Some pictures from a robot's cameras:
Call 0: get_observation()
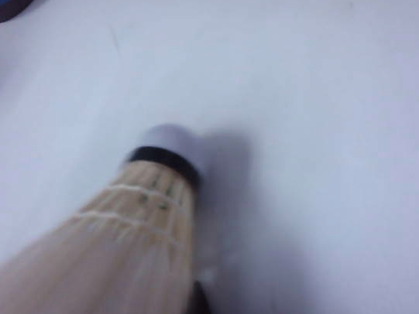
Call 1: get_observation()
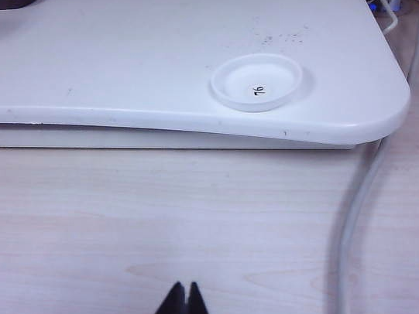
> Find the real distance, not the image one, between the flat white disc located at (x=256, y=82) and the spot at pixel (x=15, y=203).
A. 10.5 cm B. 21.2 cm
B.
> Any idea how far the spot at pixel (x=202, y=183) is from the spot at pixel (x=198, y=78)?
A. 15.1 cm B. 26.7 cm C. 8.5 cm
C.
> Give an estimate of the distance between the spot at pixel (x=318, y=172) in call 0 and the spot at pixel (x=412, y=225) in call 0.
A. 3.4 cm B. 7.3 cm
A.
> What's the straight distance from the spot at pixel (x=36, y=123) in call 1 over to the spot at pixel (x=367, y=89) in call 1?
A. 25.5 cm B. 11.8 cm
A.
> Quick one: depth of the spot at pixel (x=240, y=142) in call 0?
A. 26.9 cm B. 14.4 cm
B.
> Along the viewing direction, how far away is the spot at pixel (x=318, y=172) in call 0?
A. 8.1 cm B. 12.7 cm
B.
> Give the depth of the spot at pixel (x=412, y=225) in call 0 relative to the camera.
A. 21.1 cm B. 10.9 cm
B.
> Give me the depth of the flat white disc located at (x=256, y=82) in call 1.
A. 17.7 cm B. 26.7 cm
B.
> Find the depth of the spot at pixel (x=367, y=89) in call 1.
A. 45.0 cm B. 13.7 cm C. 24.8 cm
C.
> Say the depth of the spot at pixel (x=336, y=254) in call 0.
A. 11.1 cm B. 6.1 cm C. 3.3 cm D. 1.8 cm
A.
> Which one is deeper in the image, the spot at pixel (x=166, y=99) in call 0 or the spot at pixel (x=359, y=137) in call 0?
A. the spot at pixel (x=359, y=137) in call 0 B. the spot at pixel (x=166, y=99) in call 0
B.
